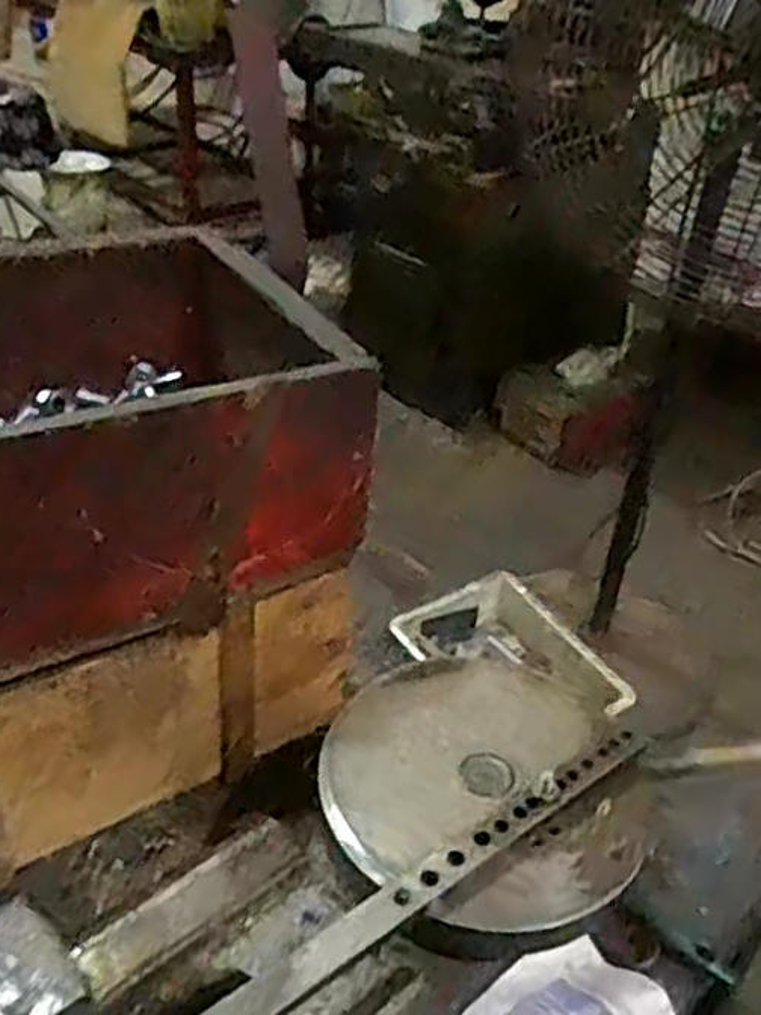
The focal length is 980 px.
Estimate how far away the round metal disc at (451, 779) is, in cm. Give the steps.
Edge pixels: (318, 798), (646, 798)
Physical span: about 18.8 cm
Span in pixels = 646 - 318 = 328 px
Distance from the camera = focal length * physical span / span in pixels = 980 * 18.8 / 328 = 56.2 cm
